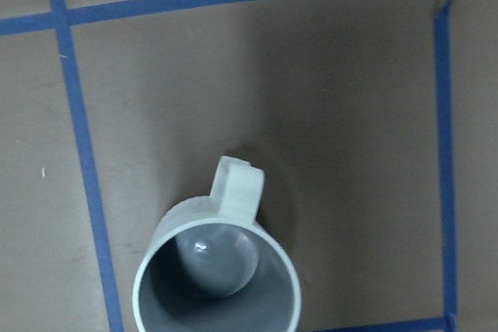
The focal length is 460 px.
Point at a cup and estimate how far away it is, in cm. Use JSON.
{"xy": [217, 305], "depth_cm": 31.4}
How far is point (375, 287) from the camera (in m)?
0.32
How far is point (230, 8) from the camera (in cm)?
28.3
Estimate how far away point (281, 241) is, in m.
0.32
